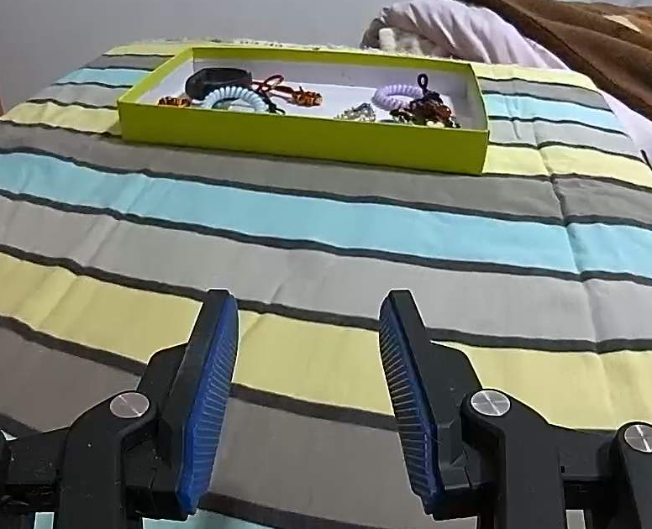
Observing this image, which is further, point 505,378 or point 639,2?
point 639,2

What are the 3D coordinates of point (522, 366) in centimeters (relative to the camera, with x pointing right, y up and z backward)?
(8.8, -4.8, -22.0)

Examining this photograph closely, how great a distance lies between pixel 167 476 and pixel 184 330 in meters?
0.17

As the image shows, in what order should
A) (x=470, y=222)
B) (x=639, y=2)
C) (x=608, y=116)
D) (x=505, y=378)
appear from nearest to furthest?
(x=505, y=378) < (x=470, y=222) < (x=608, y=116) < (x=639, y=2)

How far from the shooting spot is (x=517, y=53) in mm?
626

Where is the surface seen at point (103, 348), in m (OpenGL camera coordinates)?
(-0.101, -0.042, -0.221)

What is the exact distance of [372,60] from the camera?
45.1 centimetres

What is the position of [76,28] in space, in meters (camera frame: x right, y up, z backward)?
(-0.689, 0.628, -1.194)

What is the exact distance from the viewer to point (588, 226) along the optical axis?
294 millimetres

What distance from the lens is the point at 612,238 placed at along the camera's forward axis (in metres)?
0.28

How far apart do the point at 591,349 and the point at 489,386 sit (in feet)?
0.19

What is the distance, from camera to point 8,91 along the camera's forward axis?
1242 mm

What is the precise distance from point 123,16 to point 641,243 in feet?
4.49

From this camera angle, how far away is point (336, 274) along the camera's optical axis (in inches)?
10.55

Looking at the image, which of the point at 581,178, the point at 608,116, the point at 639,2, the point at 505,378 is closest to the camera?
the point at 505,378

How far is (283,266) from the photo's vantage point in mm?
272

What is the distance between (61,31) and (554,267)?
1402 mm

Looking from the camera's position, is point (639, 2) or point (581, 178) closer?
point (581, 178)

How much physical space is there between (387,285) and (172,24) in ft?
4.23

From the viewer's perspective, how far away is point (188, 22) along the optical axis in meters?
1.28

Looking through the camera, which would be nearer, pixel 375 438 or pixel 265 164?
pixel 375 438

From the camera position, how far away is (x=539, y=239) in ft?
0.95

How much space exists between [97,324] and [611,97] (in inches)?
23.74
